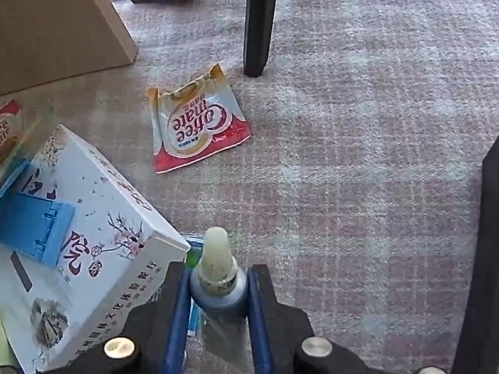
To grab the blue phone stand at pixel <30, 224>, should the gripper move toward the left or right side of the image?
left
To get the blue phone stand at pixel <30, 224> centred in the shot as soon as possible, should the camera turn left or right?
left
Trimming the image from the bottom edge upward, which of the pale pointed cap at pixel <218, 263> or the Coffee mate sachet at pixel <196, 125> stays visible longer?
the Coffee mate sachet
